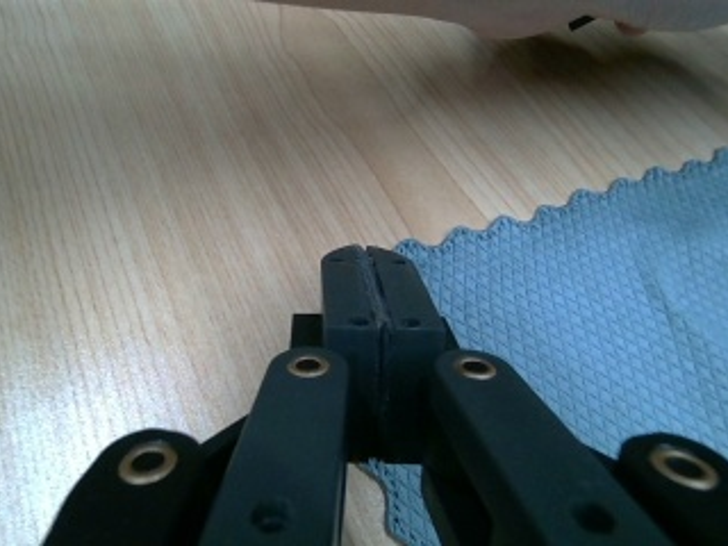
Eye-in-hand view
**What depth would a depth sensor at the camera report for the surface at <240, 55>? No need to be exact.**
roughly 0.16 metres

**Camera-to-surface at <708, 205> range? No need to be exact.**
roughly 0.15 metres

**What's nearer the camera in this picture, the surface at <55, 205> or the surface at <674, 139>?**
the surface at <55, 205>

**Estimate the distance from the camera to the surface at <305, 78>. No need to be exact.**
roughly 0.15 metres

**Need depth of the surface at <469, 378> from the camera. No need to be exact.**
roughly 0.07 metres

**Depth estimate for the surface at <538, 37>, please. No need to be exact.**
roughly 0.18 metres

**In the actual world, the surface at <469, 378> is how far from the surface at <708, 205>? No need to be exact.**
roughly 0.12 metres

